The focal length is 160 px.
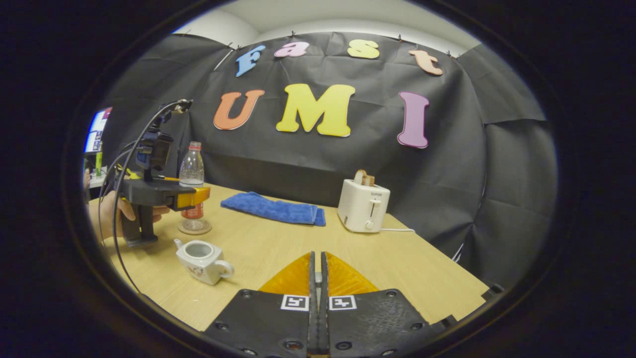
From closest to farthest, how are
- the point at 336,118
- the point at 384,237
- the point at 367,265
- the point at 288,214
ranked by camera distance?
the point at 367,265, the point at 384,237, the point at 288,214, the point at 336,118

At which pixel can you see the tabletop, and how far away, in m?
(278, 248), 0.346 m

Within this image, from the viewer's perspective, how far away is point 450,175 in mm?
566

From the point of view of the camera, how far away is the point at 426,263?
0.303 m

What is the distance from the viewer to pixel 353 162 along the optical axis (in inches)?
27.13

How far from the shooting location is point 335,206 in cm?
77.5

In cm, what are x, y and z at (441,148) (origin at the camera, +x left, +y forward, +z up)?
(-57.5, 55.8, 23.3)

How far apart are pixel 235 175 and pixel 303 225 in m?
0.541

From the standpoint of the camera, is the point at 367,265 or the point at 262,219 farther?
the point at 262,219

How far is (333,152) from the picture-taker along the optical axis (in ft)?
2.300

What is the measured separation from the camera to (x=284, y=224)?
488mm

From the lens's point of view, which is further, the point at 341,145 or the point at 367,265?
the point at 341,145

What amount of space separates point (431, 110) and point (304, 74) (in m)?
0.670

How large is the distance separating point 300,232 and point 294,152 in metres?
0.446

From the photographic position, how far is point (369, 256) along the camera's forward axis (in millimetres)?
349

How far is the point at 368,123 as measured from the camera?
2.085ft

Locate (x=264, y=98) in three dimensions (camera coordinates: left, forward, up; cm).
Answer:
(27.3, 71.7, 58.4)

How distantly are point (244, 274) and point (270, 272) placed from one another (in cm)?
4.7
